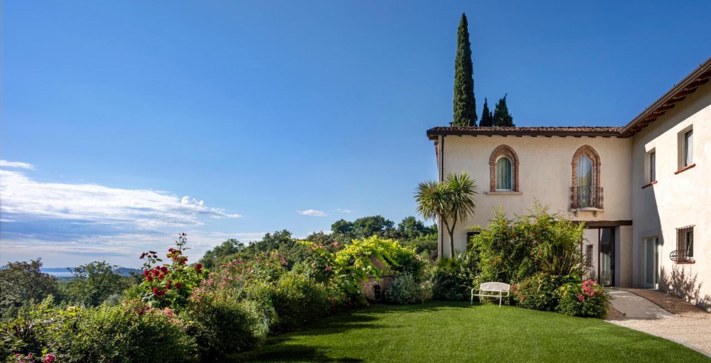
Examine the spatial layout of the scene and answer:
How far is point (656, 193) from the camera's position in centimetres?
1614

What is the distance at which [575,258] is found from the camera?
1340 centimetres

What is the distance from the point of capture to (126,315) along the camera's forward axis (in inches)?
216

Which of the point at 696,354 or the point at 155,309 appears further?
the point at 696,354

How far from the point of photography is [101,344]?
198 inches

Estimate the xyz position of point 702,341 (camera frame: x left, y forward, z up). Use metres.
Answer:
(-6.57, 8.75, -3.03)

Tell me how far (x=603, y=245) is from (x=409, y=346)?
53.0ft

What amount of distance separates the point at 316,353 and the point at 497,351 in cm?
297

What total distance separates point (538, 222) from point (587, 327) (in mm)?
5307

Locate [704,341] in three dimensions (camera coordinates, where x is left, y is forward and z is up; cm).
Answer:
(-664, 880, -304)

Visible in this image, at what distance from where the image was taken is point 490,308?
487 inches

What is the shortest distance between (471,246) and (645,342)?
914 cm

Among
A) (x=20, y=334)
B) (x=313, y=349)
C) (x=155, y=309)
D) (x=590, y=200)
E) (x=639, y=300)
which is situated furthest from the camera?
(x=590, y=200)

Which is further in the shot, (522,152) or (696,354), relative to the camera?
(522,152)

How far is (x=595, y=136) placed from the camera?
1858 cm

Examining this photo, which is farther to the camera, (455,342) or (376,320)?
(376,320)

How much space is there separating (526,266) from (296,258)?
1695 cm

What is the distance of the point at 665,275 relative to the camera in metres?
15.1

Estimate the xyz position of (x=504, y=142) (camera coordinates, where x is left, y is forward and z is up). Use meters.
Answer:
(-6.07, 18.89, 1.60)

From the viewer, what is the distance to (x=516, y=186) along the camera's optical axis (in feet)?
61.7

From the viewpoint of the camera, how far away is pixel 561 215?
60.5 feet

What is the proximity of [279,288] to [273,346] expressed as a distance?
1.93 m

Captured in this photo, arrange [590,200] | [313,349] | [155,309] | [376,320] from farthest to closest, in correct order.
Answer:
[590,200], [376,320], [313,349], [155,309]
